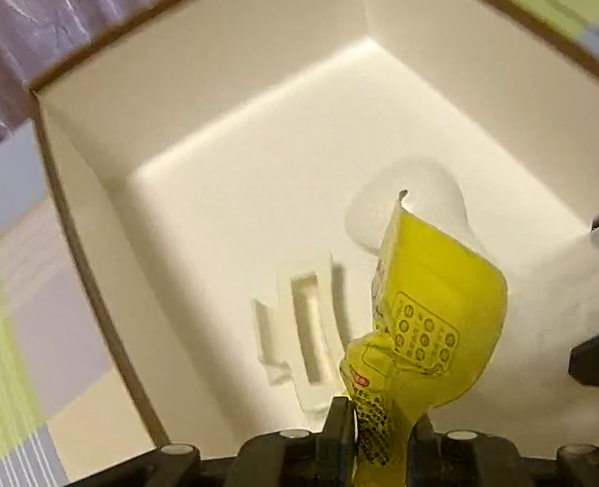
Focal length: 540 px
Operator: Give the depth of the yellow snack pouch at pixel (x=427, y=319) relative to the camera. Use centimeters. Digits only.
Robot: 12
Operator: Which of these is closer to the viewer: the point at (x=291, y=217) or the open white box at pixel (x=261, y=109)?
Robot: point at (x=291, y=217)
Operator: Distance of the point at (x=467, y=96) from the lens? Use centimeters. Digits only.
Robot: 35
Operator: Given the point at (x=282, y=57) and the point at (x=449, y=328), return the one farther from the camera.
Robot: point at (x=282, y=57)
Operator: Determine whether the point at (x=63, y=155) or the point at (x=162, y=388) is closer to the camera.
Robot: point at (x=162, y=388)
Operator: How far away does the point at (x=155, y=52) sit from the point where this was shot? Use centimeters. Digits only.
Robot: 34
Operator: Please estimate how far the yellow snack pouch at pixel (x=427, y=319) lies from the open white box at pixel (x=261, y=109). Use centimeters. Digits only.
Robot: 32
